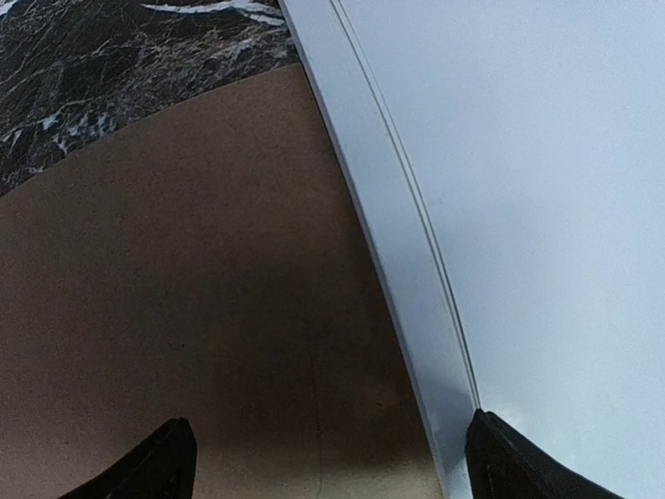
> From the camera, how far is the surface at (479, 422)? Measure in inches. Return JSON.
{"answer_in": 3.4}
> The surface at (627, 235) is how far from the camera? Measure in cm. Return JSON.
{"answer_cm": 10.9}
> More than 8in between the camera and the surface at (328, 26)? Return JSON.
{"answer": false}
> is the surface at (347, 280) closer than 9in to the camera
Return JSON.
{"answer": true}
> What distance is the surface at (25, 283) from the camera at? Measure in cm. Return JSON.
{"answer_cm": 11.2}
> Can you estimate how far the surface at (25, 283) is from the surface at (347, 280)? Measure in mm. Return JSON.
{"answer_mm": 132}
